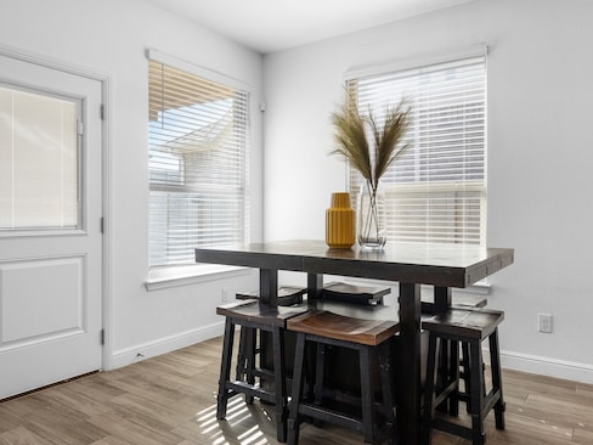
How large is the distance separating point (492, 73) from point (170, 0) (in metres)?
2.45

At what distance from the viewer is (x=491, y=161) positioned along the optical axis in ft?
10.9

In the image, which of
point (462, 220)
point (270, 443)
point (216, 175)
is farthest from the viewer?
point (216, 175)

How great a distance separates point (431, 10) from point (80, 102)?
8.79 feet

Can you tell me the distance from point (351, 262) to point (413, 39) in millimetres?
2493

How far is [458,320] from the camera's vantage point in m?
2.12

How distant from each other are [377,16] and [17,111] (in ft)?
8.84

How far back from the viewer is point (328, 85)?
4.17 meters

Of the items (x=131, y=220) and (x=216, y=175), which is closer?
(x=131, y=220)

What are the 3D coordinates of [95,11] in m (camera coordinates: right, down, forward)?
(-1.36, -1.43, 3.12)

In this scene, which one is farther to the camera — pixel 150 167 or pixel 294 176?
pixel 294 176

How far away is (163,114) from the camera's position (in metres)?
3.66

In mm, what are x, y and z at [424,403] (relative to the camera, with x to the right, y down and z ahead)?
(595, 835, 2140)

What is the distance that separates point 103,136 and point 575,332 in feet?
11.3

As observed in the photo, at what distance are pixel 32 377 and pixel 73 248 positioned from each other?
2.67ft

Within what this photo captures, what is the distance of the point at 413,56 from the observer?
3665mm

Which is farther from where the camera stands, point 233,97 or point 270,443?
point 233,97

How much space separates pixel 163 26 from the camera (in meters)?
3.59

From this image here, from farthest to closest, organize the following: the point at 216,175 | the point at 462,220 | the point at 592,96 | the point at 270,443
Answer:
the point at 216,175 > the point at 462,220 > the point at 592,96 > the point at 270,443

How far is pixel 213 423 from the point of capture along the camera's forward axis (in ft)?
7.98

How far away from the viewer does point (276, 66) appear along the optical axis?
4516 millimetres

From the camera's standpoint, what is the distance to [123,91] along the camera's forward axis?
3.33 metres

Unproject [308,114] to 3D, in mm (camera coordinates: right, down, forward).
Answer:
(109, -1009, 4305)
